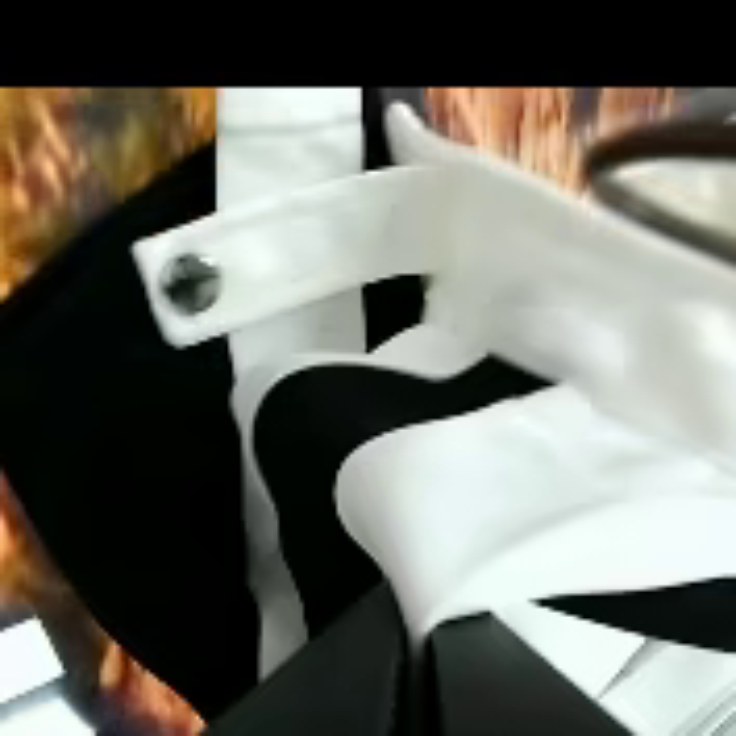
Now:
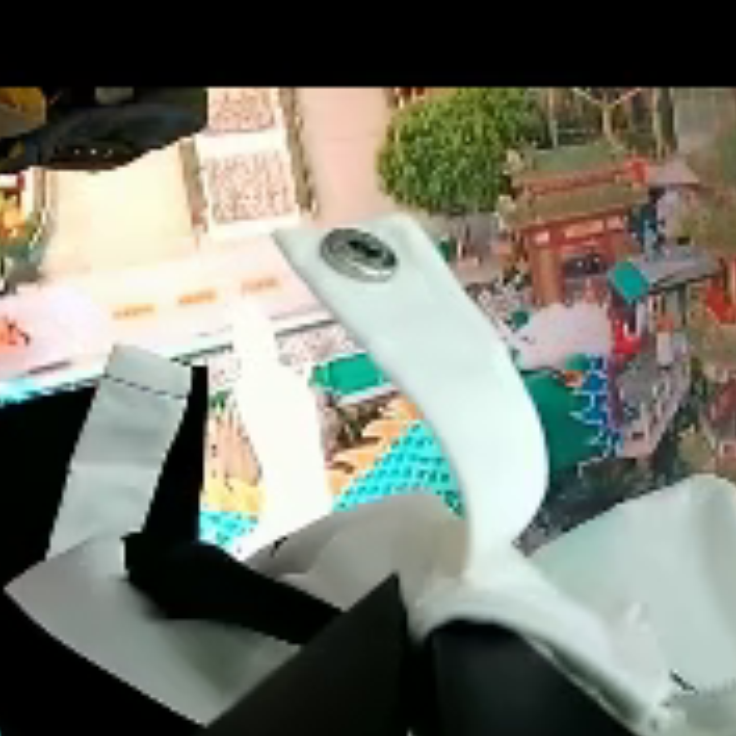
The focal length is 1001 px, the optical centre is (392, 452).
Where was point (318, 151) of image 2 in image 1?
out of view
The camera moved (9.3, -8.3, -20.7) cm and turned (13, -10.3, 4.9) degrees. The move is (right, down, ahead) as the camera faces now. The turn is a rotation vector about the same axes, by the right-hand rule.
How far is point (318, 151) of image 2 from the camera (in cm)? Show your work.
Match in image 1: out of view, so can't triangulate
Depth ~ 47.4 cm
